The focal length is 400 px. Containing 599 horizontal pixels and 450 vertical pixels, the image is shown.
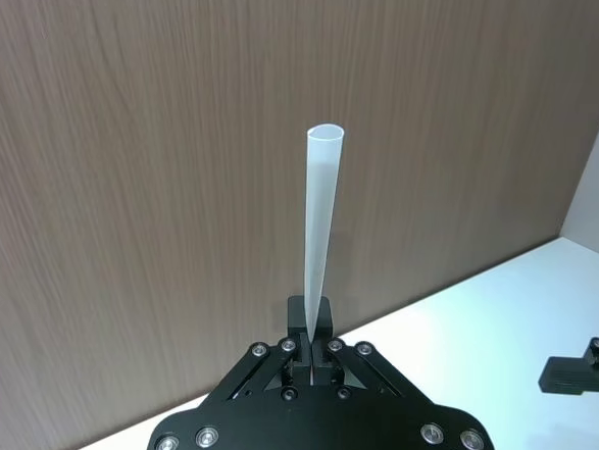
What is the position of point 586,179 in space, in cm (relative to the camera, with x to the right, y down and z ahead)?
(46.2, -7.4, 64.7)

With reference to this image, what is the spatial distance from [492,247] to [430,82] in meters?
0.334

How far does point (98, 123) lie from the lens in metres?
0.257

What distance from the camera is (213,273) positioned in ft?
1.195

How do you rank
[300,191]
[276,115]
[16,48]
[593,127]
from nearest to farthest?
[16,48] → [276,115] → [300,191] → [593,127]

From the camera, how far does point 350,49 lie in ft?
1.076

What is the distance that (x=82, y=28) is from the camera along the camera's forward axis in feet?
0.753

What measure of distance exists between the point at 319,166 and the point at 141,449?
38.0 cm

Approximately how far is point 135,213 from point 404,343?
1.162 feet

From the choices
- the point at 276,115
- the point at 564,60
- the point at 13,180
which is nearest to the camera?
the point at 13,180

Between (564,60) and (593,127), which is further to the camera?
(593,127)

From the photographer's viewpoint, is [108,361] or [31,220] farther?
[108,361]

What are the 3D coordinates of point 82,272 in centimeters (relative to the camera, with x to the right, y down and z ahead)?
(-16.4, 3.6, 29.8)

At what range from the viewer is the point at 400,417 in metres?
0.128

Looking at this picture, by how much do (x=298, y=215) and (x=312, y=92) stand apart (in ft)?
0.377

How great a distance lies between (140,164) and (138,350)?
0.176m

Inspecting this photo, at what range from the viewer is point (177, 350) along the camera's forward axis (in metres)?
0.383

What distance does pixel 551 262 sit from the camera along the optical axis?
66.5 centimetres

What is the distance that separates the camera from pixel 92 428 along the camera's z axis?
37.2 centimetres

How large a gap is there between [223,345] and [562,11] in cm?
51.1

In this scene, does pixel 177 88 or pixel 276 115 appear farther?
pixel 276 115

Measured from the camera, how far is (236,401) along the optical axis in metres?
0.131

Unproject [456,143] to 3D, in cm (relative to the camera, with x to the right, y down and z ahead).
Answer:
(17.7, -9.2, 45.2)
